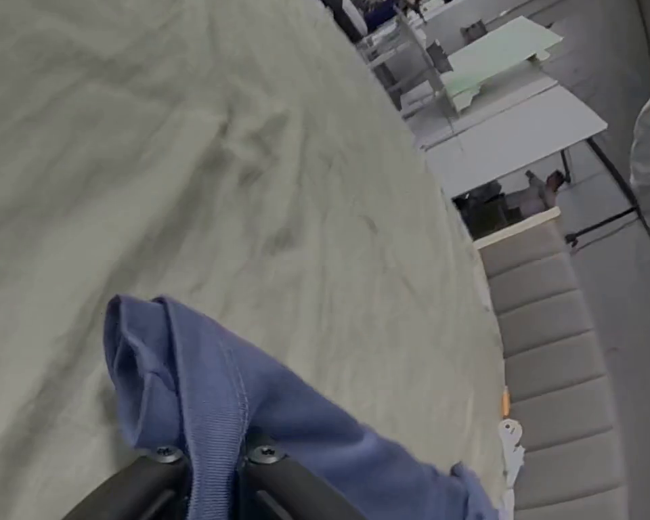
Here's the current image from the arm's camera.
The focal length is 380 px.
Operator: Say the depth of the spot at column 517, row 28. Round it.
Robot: 377 cm.
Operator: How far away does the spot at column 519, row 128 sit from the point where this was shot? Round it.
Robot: 309 cm.
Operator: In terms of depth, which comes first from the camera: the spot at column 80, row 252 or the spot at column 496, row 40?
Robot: The spot at column 80, row 252.
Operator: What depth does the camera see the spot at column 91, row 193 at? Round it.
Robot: 13 cm.
